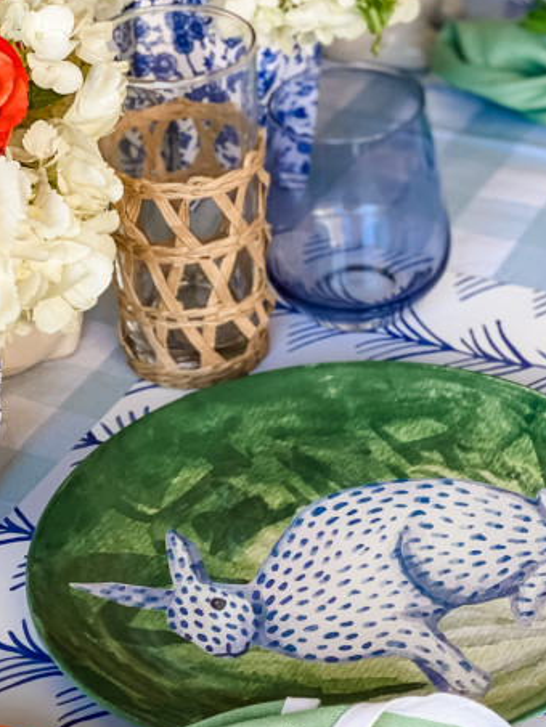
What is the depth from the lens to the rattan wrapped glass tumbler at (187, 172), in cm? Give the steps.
Edges: (168, 4), (202, 386)
True span parallel to the image plane ≈ 22.4 cm
Span in pixels = sqrt((202 - 168)^2 + (386 - 4)^2) = 384 px
Focal length ≈ 1620 px
Distance from the camera = focal length * true span / span in pixels = 1620 * 22.4 / 384 = 94.5 cm
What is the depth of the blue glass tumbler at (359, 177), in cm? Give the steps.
Edges: (359, 65), (359, 323)
True span parallel to the image plane ≈ 15.5 cm
Span in pixels = 323 - 65 = 258 px
Distance from the camera = focal length * true span / span in pixels = 1620 * 15.5 / 258 = 97.3 cm
